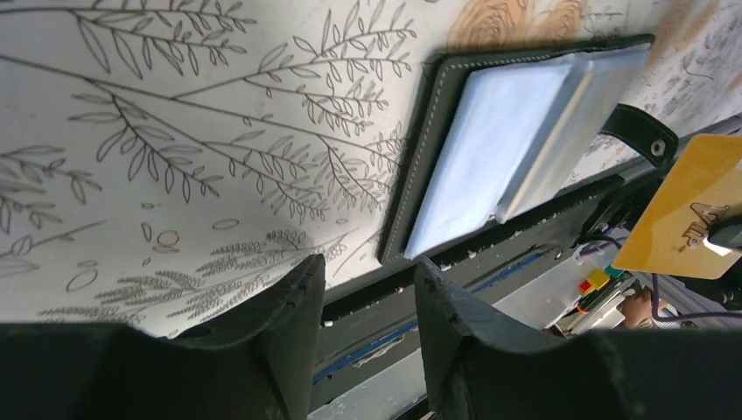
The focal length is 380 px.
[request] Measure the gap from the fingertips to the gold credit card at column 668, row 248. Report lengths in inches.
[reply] about 6.4 in
